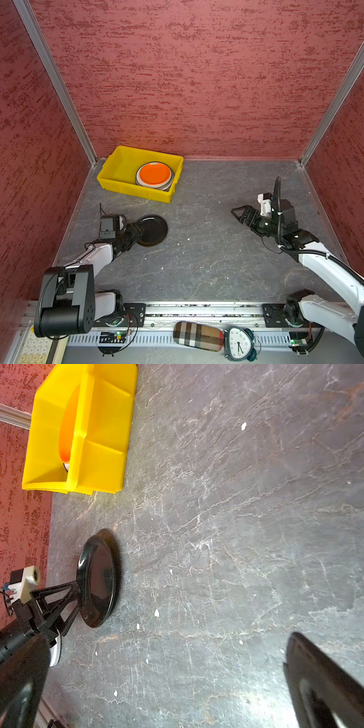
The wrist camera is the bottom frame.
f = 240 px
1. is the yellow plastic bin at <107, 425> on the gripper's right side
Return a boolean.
false
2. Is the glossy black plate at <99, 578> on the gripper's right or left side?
left
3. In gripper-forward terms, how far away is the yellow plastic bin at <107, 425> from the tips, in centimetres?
35.0 centimetres
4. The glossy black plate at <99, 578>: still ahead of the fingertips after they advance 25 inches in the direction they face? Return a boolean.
false
